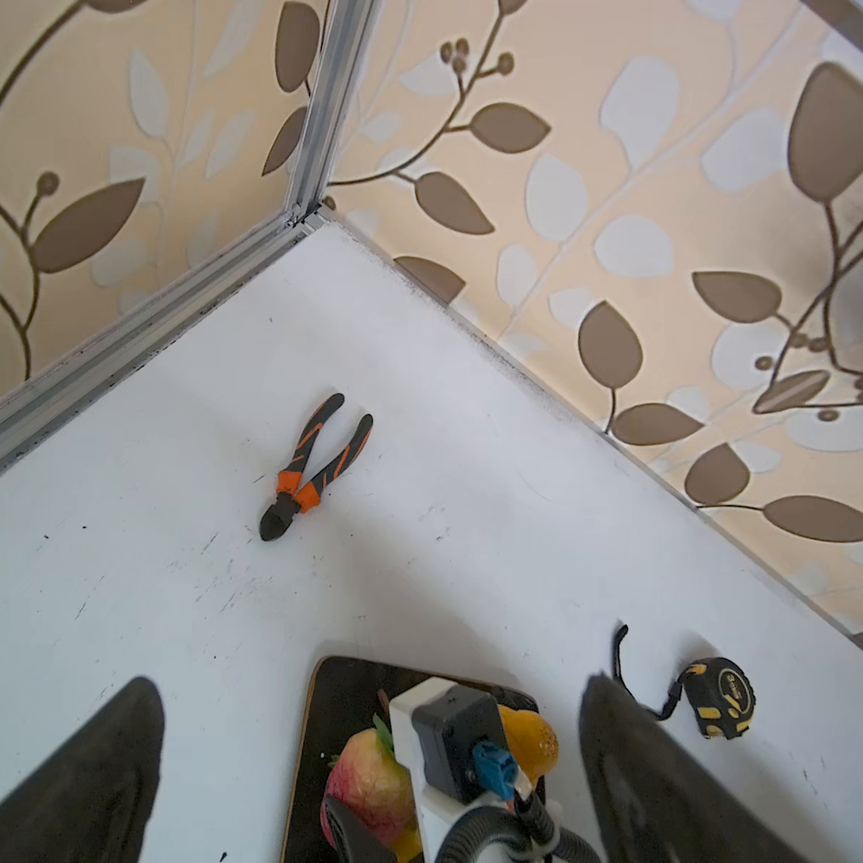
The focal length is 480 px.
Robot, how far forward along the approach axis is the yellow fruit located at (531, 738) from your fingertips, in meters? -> 0.145
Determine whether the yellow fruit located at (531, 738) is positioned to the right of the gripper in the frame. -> Yes.
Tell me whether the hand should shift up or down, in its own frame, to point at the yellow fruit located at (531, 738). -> down
